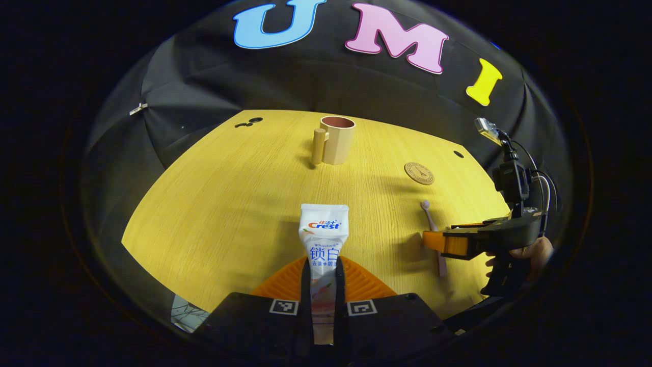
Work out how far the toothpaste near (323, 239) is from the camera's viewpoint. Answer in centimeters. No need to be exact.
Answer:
13
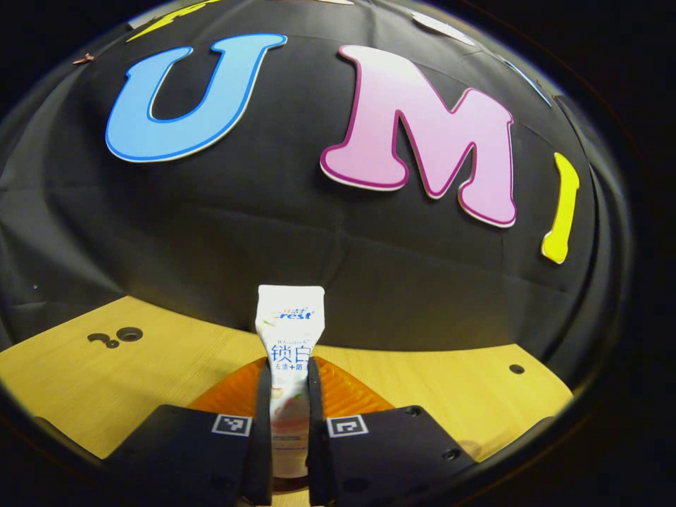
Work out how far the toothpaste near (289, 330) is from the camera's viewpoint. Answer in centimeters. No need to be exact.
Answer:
13
